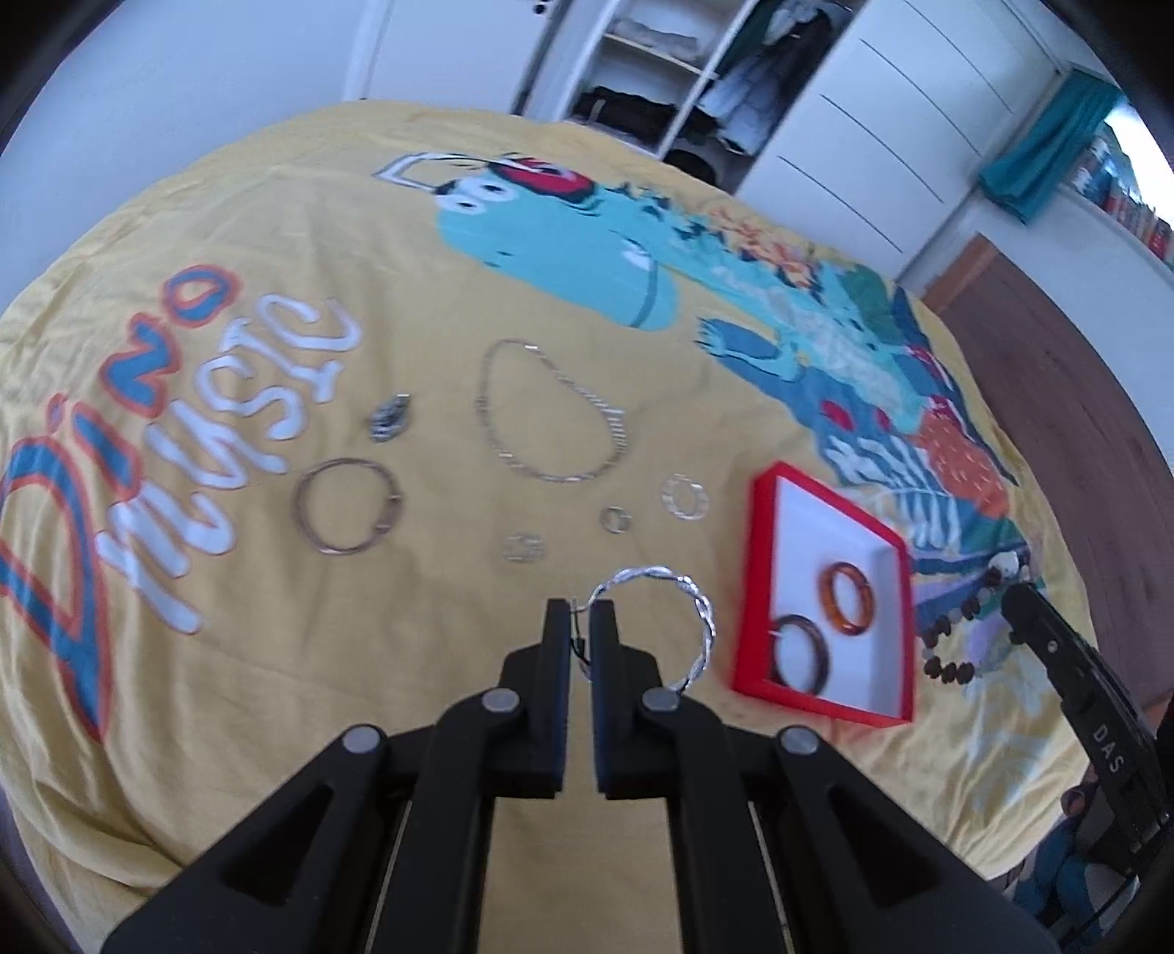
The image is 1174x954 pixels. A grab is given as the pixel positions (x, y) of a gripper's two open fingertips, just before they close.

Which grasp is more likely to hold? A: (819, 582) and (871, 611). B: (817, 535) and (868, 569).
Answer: A

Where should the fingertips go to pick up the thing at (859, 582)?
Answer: [[828, 560], [869, 634]]

